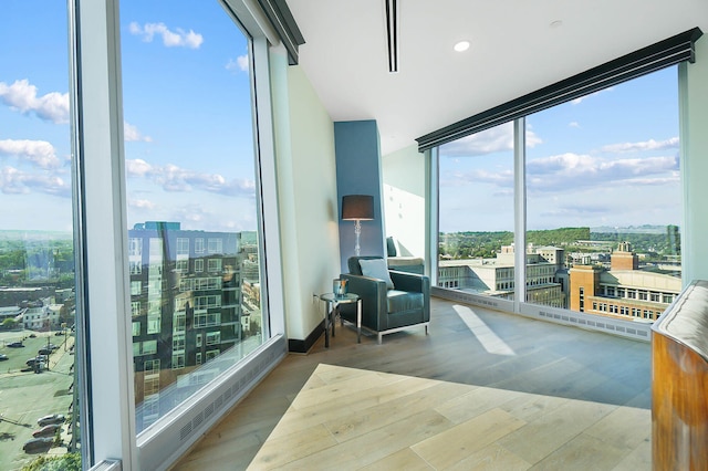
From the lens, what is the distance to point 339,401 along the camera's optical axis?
2.11 metres

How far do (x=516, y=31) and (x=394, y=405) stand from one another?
3135mm

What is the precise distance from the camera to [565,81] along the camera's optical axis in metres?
3.60

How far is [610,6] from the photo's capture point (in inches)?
97.4

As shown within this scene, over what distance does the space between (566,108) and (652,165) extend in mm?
1097

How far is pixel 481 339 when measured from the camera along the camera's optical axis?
3330 millimetres

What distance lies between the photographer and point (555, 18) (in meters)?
2.61

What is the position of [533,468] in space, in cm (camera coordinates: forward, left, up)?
(149, -83, -108)

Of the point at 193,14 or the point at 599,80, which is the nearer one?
the point at 193,14

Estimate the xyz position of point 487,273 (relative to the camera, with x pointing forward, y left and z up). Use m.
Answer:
(4.85, -2.00, -0.57)

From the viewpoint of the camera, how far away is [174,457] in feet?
5.04

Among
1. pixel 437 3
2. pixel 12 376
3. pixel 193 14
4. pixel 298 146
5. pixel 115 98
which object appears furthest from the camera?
pixel 298 146

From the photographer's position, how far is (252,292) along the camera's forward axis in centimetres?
261

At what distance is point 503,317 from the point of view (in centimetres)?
419

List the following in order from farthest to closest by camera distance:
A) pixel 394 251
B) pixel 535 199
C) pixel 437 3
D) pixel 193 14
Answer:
1. pixel 394 251
2. pixel 535 199
3. pixel 437 3
4. pixel 193 14

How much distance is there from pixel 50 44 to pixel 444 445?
241cm

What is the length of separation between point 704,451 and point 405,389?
1534mm

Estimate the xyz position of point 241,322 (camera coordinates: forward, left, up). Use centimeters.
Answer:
(241, 84, -65)

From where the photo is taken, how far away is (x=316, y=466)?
151 centimetres

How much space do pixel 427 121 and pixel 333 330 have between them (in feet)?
11.0

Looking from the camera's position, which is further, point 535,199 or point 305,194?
point 535,199

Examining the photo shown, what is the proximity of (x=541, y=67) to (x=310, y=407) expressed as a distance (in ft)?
12.6
